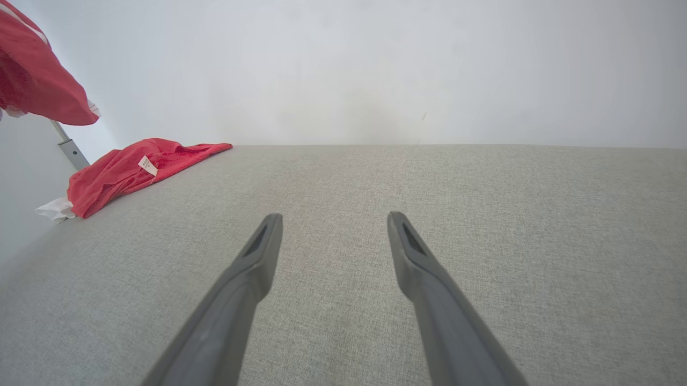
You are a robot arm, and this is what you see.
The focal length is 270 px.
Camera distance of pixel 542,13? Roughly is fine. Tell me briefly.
15 inches from the camera.
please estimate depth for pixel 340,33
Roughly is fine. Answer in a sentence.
The camera is 20 inches from pixel 340,33.
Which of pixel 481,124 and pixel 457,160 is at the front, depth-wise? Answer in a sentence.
It looks like pixel 457,160 is nearer.
